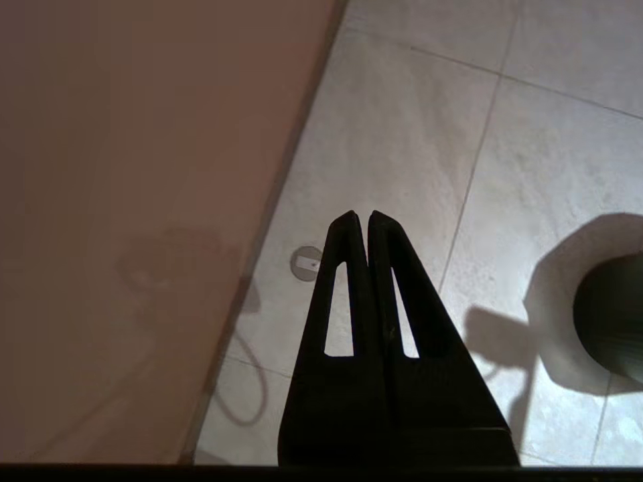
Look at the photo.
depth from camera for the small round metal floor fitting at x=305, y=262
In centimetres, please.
72.6 cm
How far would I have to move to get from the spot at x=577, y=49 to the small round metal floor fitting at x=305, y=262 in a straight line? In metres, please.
0.631 m
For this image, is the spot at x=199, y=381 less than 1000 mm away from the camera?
yes
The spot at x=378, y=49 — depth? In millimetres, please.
789 mm
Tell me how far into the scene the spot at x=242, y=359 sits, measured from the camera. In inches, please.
27.8 in
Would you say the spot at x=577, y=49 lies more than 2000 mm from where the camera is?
no
